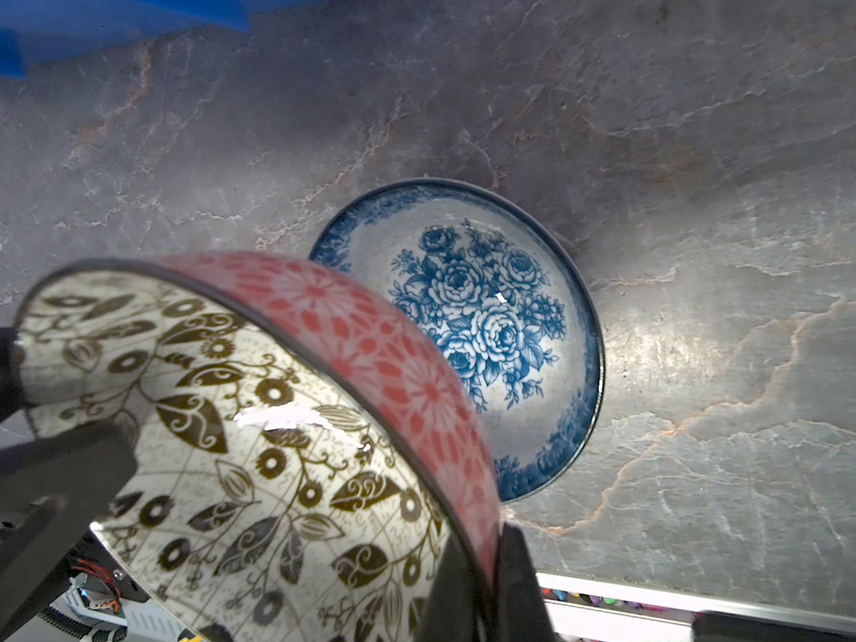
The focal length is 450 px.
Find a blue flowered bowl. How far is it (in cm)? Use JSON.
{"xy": [431, 240], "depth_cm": 19.1}
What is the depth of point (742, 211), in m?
0.17
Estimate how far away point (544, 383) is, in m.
0.19
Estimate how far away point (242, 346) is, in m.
0.13
